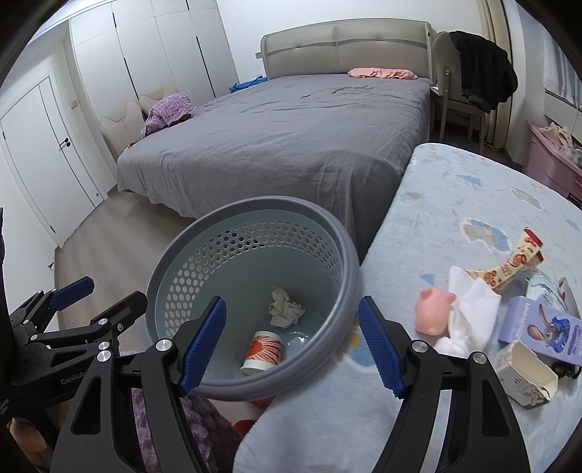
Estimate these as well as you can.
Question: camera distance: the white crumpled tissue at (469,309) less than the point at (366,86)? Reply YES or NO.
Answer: YES

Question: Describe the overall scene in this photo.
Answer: A bedroom has a large bed, pale cupboards and a chair with a dark garment over its back. In the foreground, a round open container holds a couple of items, and more small items and wrappers lie on a pale patterned surface to the right. Black gripper parts reach in from the bottom of the view.

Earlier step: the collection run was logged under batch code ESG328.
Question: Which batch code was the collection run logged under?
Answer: The collection run was logged under batch code ESG328.

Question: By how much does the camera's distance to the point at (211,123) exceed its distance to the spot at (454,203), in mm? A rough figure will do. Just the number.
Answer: 497

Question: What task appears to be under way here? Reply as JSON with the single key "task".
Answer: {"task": "clearing small items and wrappers from a patterned surface into a round container"}

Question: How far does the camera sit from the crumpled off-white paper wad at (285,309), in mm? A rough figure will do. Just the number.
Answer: 428

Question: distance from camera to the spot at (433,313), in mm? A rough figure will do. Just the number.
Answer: 155

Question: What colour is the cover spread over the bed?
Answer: The cover on the bed is grey.

